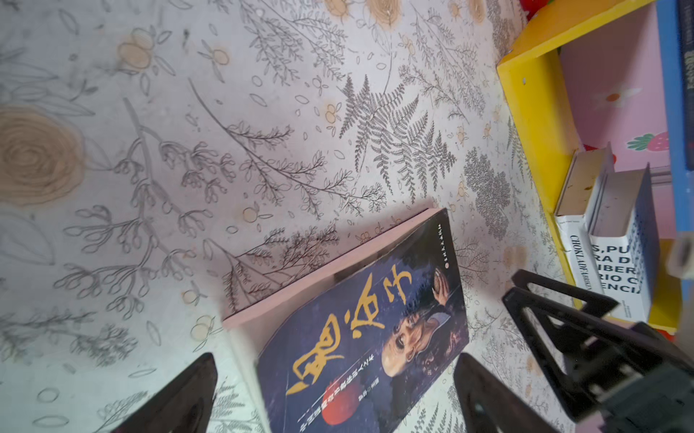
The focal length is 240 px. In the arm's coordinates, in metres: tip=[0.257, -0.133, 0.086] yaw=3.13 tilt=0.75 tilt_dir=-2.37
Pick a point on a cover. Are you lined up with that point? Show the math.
Cover: at (362, 349)
Going straight down, the gripper lands at: (285, 328)
Gap right in the picture ≈ 0.063 m
Gap up in the picture ≈ -0.029 m
Picture right, in the arm's axes = (cos(yaw), sin(yaw)) = (cos(3.13), sin(3.13)) = (-1.000, 0.012)
Picture up, in the arm's axes = (-sin(yaw), cos(yaw)) = (-0.012, -1.000)
Move = gap right × picture right + gap up × picture up = 0.063 × (-1.000, 0.012) + (-0.029) × (-0.012, -1.000) = (-0.063, 0.030) m
Target = tip + move = (0.257, -0.133) + (-0.063, 0.030) = (0.194, -0.103) m
Distance to move = √((-0.063)² + 0.030²) = 0.070 m
Lined up (within 0.02 m)? 0.070 ≥ 0.02, so no
